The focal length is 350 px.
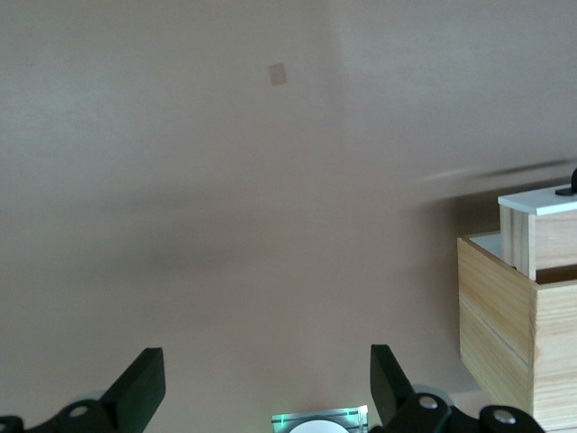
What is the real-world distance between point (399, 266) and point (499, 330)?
0.592ft

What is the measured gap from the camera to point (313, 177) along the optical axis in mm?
580

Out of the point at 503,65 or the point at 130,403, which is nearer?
the point at 130,403

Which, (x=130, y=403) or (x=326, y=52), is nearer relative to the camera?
(x=130, y=403)

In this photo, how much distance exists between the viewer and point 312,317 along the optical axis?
651 mm

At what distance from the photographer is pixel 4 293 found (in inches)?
24.81

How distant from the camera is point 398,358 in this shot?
677mm

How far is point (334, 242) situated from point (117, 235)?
0.376 meters

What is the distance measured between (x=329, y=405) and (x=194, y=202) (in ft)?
1.597

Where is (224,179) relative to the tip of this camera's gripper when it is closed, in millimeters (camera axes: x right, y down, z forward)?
(-100, -129, 415)

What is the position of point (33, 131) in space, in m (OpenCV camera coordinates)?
(-0.413, -0.143, 0.554)

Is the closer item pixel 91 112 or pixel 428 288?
pixel 91 112

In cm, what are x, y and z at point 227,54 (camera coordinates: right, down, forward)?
(-9.7, -25.2, 52.7)

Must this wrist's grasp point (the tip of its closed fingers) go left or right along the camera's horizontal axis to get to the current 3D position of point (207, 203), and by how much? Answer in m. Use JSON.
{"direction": "left", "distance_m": 0.131}

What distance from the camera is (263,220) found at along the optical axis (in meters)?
0.599

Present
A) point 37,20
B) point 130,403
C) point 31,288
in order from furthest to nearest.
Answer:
point 31,288, point 37,20, point 130,403

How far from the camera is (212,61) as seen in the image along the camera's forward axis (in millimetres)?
530

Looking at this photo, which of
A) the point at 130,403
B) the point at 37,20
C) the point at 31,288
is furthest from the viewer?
the point at 31,288

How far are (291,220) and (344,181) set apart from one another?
0.364 feet

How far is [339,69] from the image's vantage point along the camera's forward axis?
53.5 cm

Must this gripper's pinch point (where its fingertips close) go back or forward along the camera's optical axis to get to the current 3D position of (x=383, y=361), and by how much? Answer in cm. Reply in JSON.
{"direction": "back", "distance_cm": 3.2}

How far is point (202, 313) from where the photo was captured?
64.5 centimetres

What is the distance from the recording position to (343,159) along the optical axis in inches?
22.52

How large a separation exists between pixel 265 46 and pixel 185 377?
617mm

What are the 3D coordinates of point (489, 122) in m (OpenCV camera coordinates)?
(0.319, -0.158, 0.559)

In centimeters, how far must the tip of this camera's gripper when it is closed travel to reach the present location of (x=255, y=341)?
53.0

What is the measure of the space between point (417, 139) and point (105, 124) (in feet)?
1.645
